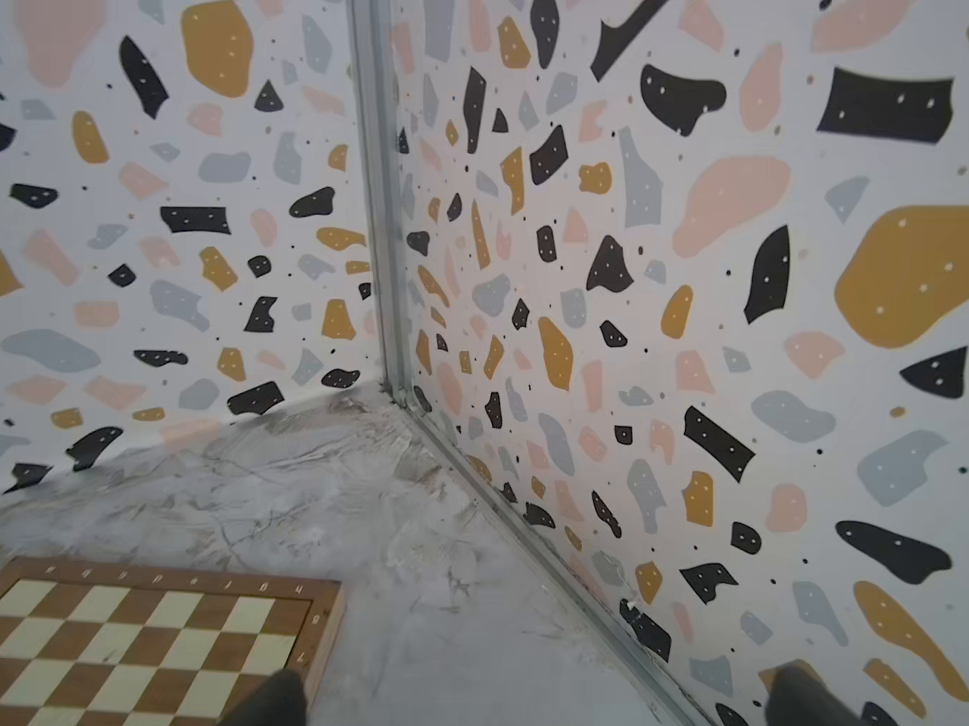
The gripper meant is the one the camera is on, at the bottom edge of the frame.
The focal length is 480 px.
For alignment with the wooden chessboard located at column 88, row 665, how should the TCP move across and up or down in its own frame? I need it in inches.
left by 11 and down by 7
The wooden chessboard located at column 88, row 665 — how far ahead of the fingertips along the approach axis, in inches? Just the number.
6
